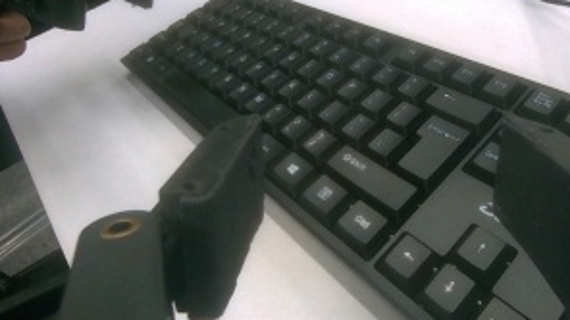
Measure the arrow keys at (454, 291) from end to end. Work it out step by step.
Physical size ≈ 1.7 cm
Edges: (436, 314), (467, 277)
Size in the image = √((467 - 436)² + (314 - 277)²) = 48 px
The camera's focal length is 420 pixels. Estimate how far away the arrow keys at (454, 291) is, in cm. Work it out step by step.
Distance from the camera = focal length × physical size / size in the image = 420 × 1.7 / 48 = 14.9 cm
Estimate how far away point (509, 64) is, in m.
0.251
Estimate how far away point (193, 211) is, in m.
0.067
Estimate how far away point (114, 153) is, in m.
0.280
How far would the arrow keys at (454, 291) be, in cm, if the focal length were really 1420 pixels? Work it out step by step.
Distance from the camera = focal length × physical size / size in the image = 1420 × 1.7 / 48 = 50.3 cm
